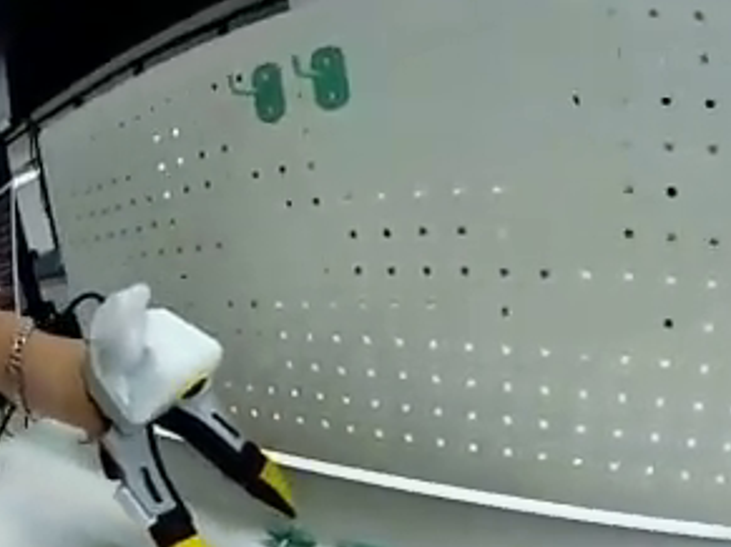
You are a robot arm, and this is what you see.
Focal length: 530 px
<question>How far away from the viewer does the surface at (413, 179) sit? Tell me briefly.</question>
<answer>Approximately 13.3 inches.</answer>
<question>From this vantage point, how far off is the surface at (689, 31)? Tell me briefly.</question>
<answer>Looks like 9.2 inches.</answer>
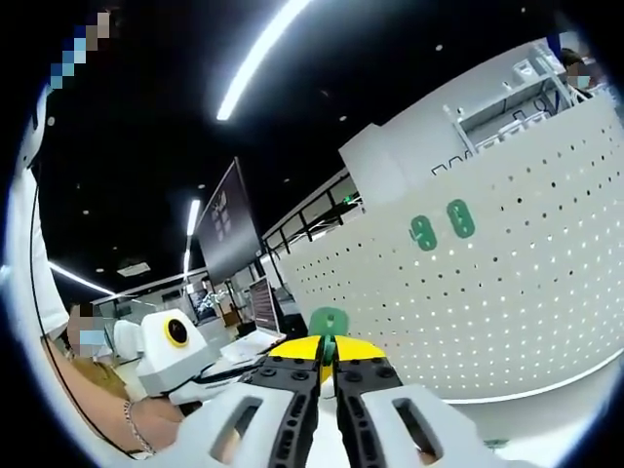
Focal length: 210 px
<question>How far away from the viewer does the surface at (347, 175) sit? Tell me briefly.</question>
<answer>Approximately 145.0 inches.</answer>
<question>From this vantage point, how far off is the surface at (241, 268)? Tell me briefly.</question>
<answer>Looks like 27.9 inches.</answer>
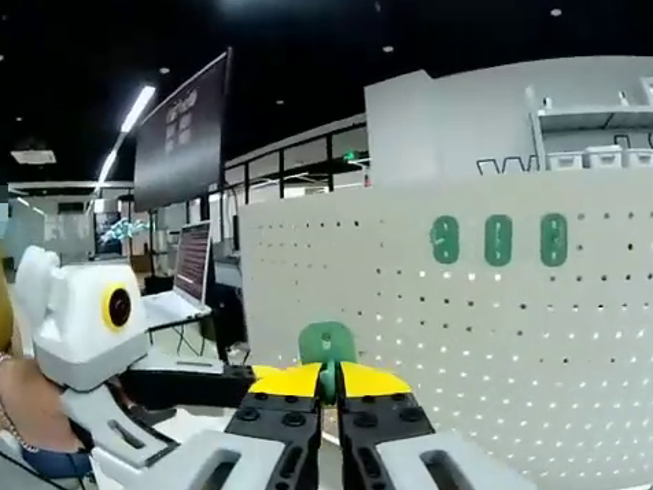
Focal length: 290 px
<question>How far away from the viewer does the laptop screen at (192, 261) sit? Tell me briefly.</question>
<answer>Approximately 32.6 inches.</answer>
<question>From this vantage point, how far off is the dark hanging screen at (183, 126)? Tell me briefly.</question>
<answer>Looks like 26.4 inches.</answer>
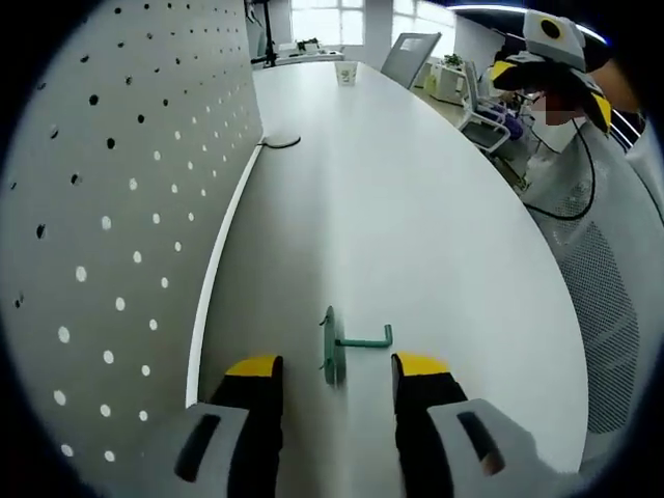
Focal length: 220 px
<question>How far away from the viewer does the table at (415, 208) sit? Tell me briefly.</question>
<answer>Approximately 7.7 inches.</answer>
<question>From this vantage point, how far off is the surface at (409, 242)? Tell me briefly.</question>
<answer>Looks like 6.8 inches.</answer>
